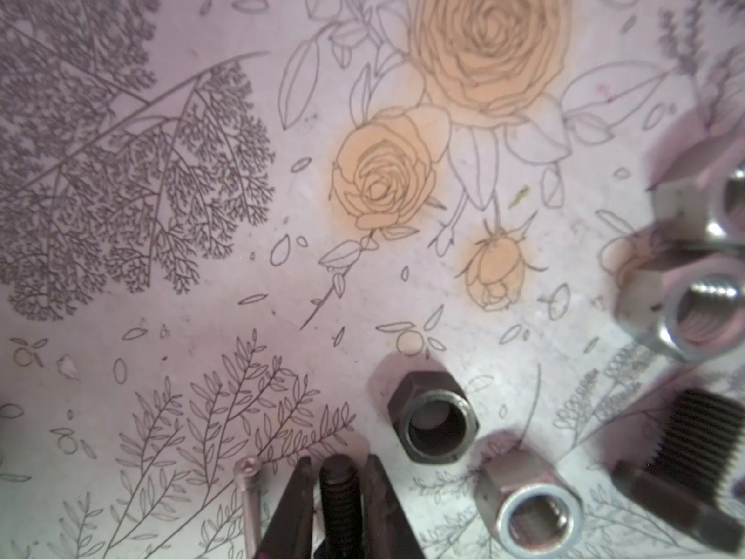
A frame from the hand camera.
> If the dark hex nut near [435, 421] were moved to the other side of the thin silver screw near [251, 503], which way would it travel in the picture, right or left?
left
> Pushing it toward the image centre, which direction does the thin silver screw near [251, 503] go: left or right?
right
